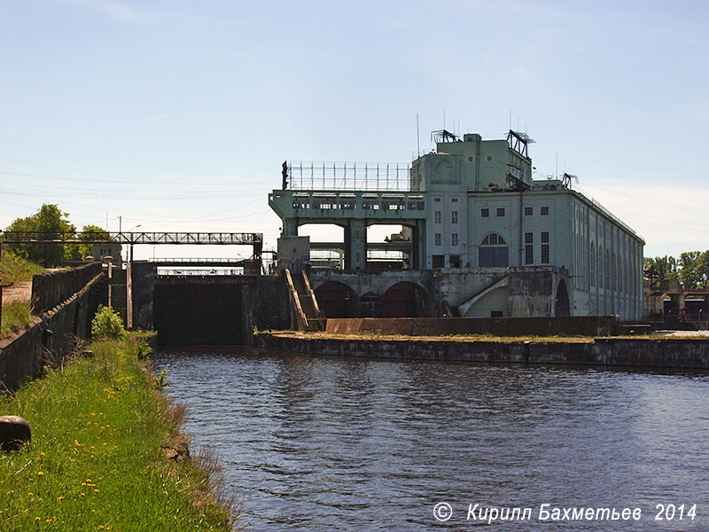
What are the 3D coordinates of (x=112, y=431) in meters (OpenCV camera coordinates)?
(-3.94, 2.70, 13.52)

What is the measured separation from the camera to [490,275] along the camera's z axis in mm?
70000

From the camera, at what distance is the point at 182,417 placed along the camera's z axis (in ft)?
62.5

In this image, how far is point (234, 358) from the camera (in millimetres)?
51375

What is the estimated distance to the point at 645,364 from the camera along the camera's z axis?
1529 inches

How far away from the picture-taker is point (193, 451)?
1758cm

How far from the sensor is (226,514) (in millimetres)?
10594

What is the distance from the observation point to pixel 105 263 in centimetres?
5759

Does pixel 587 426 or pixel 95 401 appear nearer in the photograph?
pixel 95 401

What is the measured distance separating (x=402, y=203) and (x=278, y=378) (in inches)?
1643

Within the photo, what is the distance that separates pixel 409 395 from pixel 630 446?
10964 millimetres

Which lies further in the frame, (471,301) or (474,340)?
(471,301)

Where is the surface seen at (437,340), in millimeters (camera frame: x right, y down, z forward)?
(4564, 4124, 45656)

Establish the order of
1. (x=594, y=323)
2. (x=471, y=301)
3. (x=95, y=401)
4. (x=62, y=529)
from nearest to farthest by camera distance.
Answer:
(x=62, y=529) < (x=95, y=401) < (x=594, y=323) < (x=471, y=301)

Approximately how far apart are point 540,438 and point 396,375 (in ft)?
55.1

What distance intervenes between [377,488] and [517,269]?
55.3m

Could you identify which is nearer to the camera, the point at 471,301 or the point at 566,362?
the point at 566,362

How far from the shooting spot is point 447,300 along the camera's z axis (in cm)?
6988

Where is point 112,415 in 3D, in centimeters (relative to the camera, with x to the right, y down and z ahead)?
(-435, 269, 1495)

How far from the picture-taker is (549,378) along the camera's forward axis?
1363 inches

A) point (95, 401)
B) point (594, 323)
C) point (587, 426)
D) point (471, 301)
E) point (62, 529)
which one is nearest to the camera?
point (62, 529)

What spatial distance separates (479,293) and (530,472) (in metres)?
53.8

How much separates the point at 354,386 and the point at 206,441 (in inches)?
524
